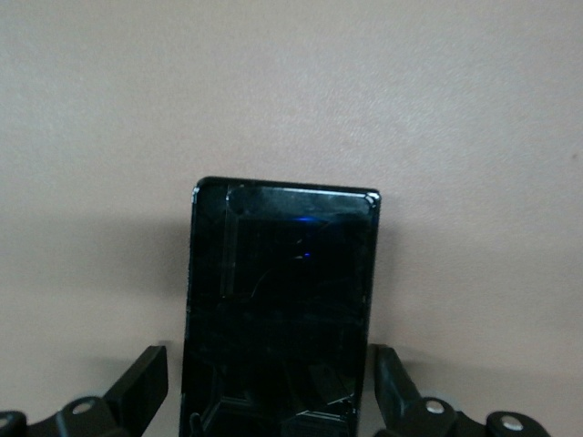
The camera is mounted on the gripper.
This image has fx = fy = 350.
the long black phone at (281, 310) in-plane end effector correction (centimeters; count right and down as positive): 0.5, -3.2
